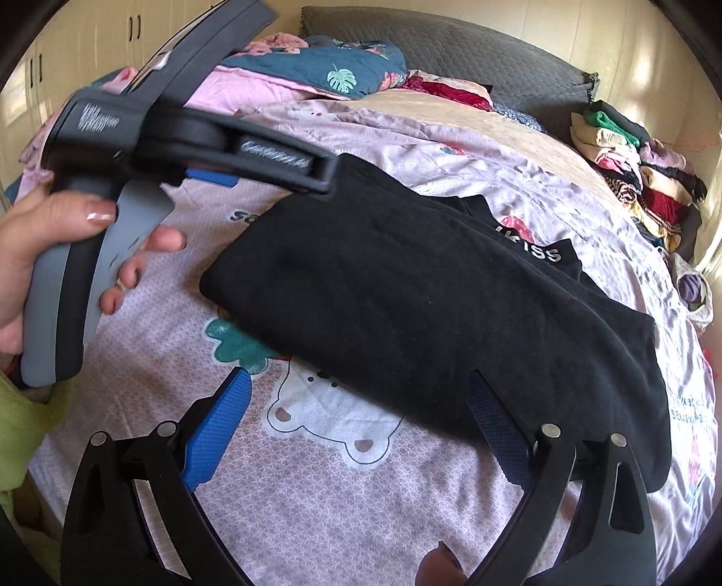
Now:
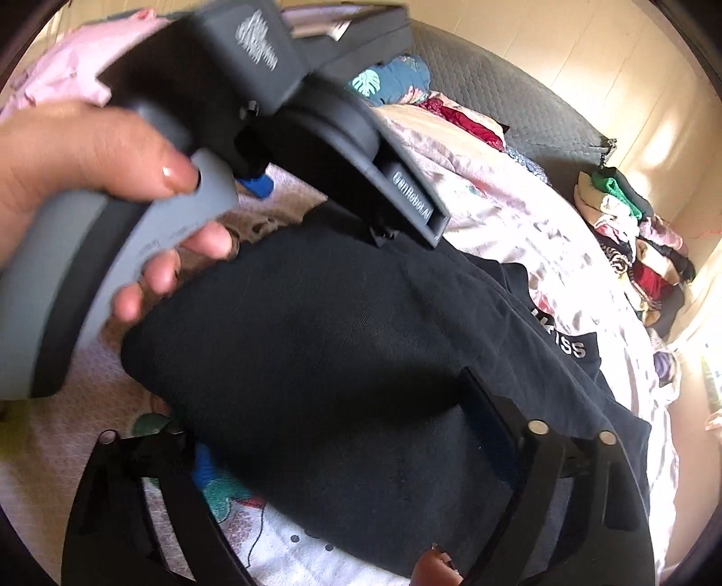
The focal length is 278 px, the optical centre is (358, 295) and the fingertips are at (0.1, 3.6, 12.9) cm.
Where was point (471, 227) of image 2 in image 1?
[442, 178]
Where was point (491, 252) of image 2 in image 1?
[459, 193]
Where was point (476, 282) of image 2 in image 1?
[430, 211]
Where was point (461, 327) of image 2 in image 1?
[413, 239]
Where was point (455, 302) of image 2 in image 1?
[407, 224]
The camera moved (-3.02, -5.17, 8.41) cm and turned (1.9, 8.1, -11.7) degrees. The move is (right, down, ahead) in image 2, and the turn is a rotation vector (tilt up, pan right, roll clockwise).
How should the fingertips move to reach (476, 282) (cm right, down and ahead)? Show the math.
Same point in image 1: (430, 211)
Lens distortion: small
With the camera's turn undone = (430, 211) rotated by (-1.9, -8.1, 11.7) degrees = (403, 235)
Disparity in x = 403 - 476 = -73 px
Pixels from centre = 403 - 358 = 45 px
Depth = (focal length * move right - pixels from centre * move ahead) / disparity = (278 * (-3.02) - 45 * 8.41) / (-73) = (-839.56 - 378.45) / (-73) = -1218.01 / (-73) = 16.7 cm
Right of the camera: about 7.6 cm
Down from the camera: about -0.8 cm
Offset = (right, down, depth) - fingertips = (7.6, -0.8, 16.7) - (0.1, 3.6, 12.9) = (7.5, -4.4, 3.8) cm
Would the fingertips close on that exact spot? no
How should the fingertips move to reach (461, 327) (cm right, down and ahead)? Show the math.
Same point in image 1: (413, 239)
Lens distortion: small
With the camera's turn undone = (413, 239) rotated by (-1.9, -8.1, 11.7) degrees = (382, 258)
Disparity in x = 382 - 461 = -79 px
Pixels from centre = 382 - 358 = 24 px
Depth = (focal length * move right - pixels from centre * move ahead) / disparity = (278 * (-3.02) - 24 * 8.41) / (-79) = (-839.56 - 201.84) / (-79) = -1041.4 / (-79) = 13.2 cm
Right of the camera: about 5.2 cm
Down from the camera: about 1.6 cm
Offset = (right, down, depth) - fingertips = (5.2, 1.6, 13.2) - (0.1, 3.6, 12.9) = (5.1, -2.0, 0.3) cm
Would the fingertips close on that exact spot? no
